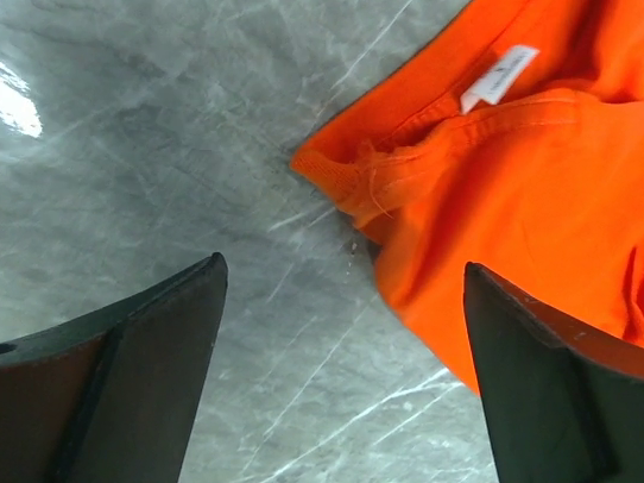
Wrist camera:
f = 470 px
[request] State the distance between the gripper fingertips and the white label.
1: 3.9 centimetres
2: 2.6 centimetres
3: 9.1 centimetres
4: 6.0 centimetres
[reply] 3
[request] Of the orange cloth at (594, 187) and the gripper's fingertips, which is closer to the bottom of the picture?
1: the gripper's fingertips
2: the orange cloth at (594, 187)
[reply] 1
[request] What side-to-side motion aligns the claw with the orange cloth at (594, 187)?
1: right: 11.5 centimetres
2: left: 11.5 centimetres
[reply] 1
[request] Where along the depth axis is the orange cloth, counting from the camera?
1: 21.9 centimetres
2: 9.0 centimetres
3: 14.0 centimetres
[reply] 1
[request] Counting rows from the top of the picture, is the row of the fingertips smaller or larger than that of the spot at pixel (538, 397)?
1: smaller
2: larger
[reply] 1
